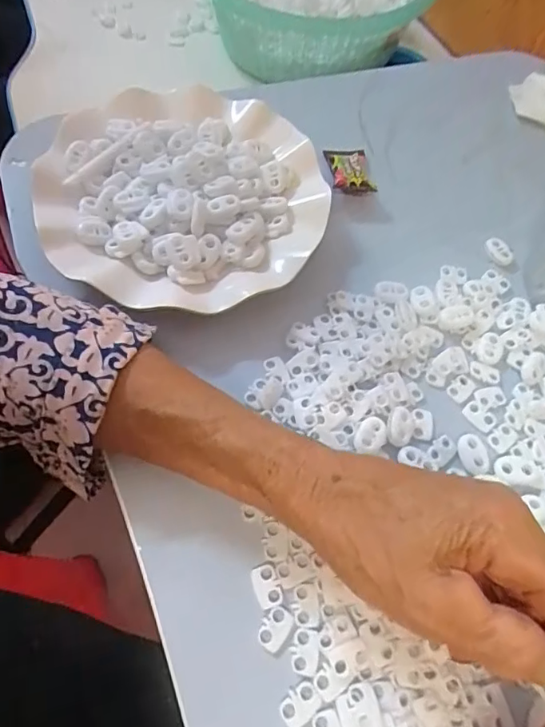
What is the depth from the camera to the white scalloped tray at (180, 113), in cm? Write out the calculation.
Edge pixels: (31, 196), (331, 196)
True size across the view: about 20.0 cm
Apparent size = 331 - 31 = 300 px
Focal length: about 520 px
Distance = focal length * true size / apparent size = 520 * 20.0 / 300 = 34.7 cm
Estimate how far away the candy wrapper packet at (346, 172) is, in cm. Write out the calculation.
Edge pixels: (323, 151), (376, 190)
True size across the view: about 4.8 cm
Apparent size = sqrt((376 - 323)^2 + (190 - 151)^2) = 66 px
Distance = focal length * true size / apparent size = 520 * 4.8 / 66 = 37.8 cm
